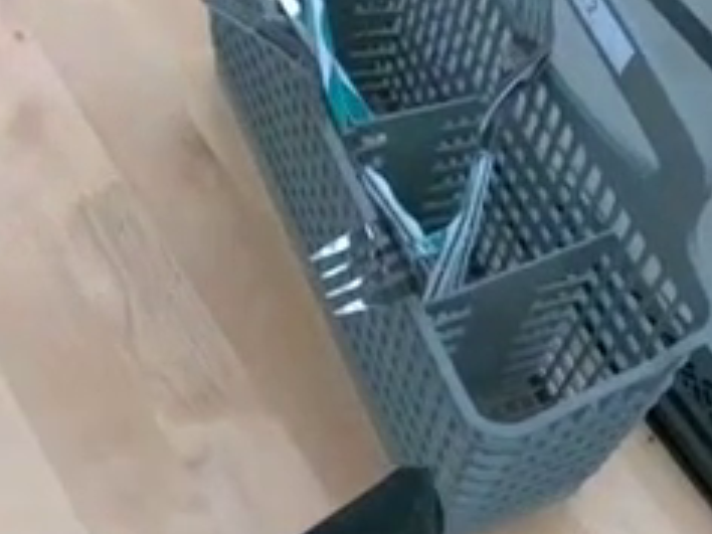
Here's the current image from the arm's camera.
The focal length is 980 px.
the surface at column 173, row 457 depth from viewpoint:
45.1 cm
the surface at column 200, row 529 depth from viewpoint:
43.4 cm
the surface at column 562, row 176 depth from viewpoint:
39.1 cm
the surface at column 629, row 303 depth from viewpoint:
36.6 cm
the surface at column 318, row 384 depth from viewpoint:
47.7 cm
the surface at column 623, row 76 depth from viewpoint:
33.8 cm
